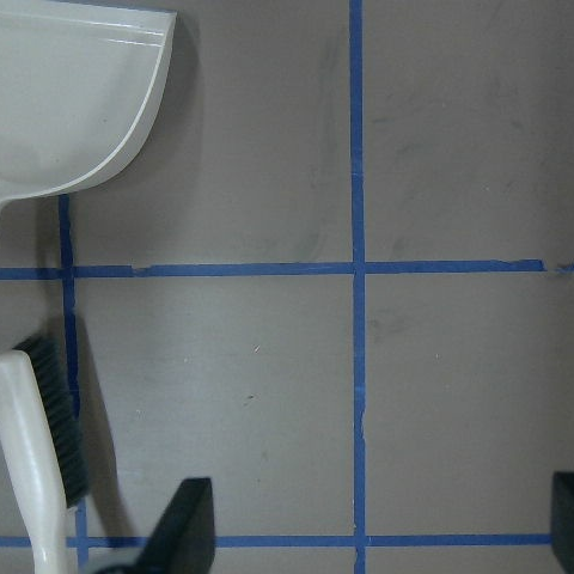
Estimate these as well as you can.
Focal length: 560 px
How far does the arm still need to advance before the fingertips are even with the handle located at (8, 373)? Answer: The handle located at (8, 373): 0.248 m.
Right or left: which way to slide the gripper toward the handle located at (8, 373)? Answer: For the handle located at (8, 373), it's left.
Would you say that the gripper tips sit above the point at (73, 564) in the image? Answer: Yes.
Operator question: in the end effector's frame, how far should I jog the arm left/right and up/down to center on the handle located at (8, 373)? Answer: Shift 0.261 m to the left and 0.032 m down.
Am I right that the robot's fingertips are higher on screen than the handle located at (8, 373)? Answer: No.
